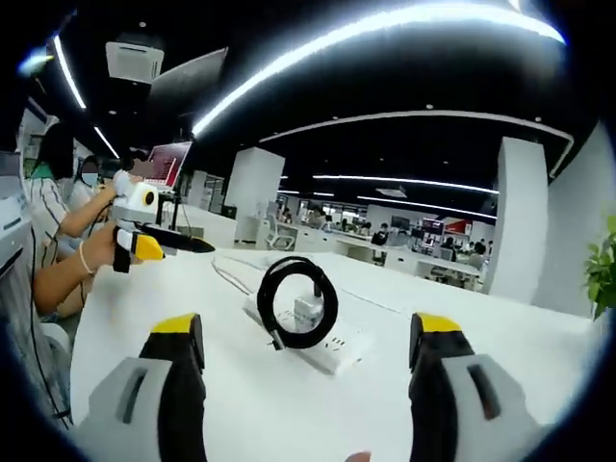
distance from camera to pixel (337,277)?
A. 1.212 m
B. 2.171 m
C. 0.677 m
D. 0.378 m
C. 0.677 m
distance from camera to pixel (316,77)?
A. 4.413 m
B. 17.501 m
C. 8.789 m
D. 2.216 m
D. 2.216 m
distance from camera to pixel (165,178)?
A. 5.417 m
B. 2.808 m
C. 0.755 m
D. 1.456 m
C. 0.755 m
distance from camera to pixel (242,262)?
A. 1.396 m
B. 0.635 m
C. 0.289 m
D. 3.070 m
B. 0.635 m
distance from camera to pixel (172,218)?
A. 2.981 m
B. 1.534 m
B. 1.534 m
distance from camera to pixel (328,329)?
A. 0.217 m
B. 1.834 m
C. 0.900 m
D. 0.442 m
A. 0.217 m
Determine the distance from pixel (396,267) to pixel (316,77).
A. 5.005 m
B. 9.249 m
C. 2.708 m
C. 2.708 m
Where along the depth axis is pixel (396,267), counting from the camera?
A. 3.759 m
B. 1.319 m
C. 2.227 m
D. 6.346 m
C. 2.227 m
